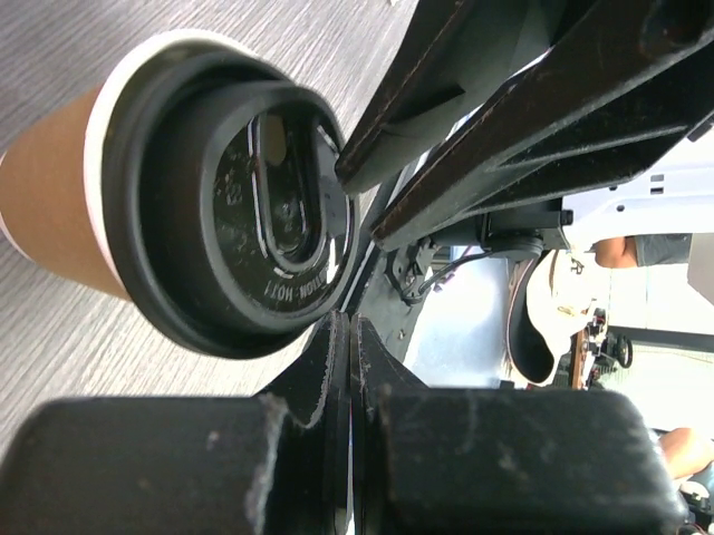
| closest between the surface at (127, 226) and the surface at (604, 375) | the surface at (127, 226) |
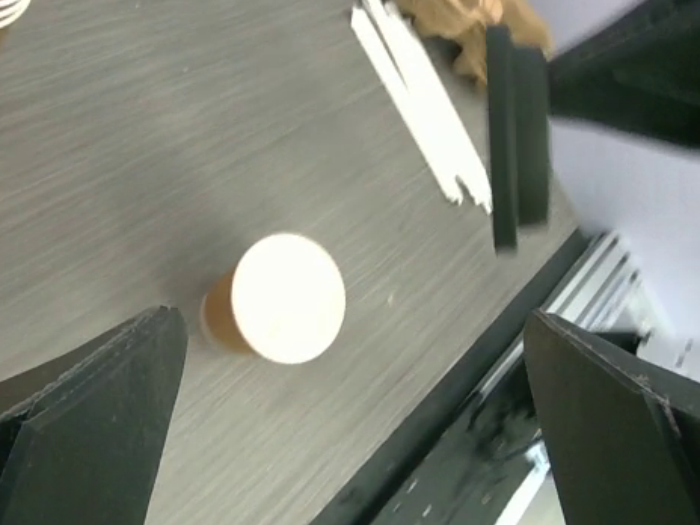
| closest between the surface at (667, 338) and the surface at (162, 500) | the surface at (162, 500) |
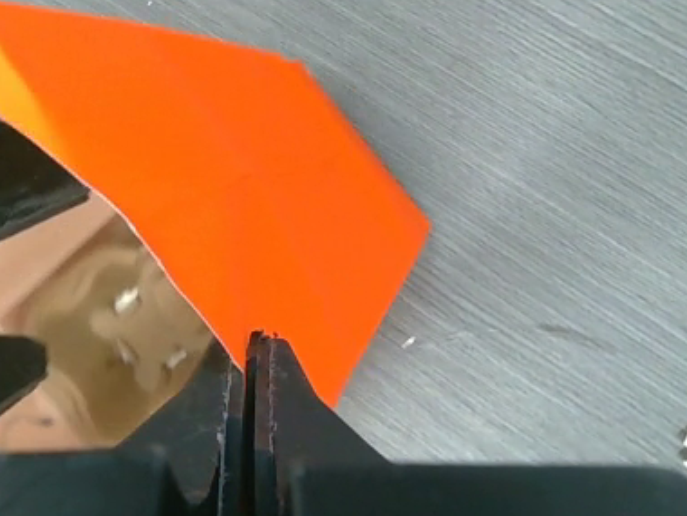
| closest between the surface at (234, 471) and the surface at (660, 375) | the surface at (234, 471) |
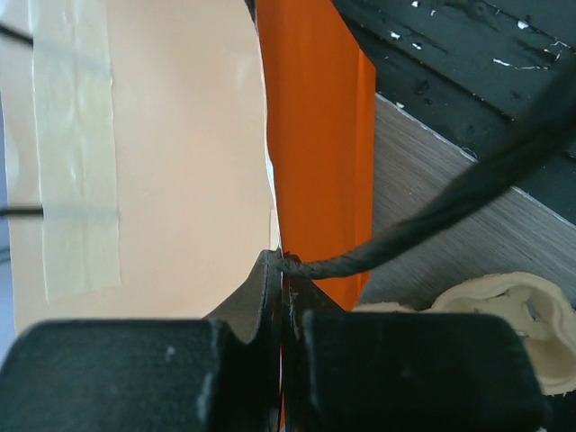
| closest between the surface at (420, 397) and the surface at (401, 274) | the surface at (420, 397) |
